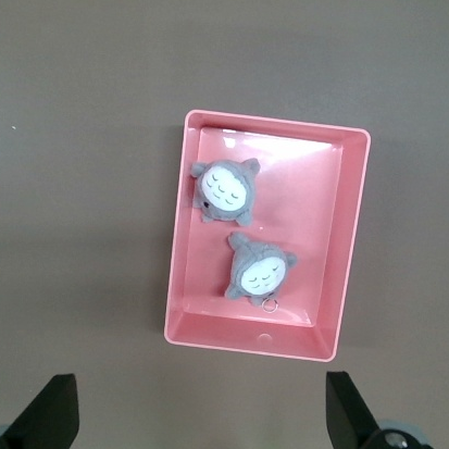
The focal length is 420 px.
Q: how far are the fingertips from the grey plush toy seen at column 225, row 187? 431 mm
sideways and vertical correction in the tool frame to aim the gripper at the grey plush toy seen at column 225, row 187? 9 mm to the right and 65 mm up
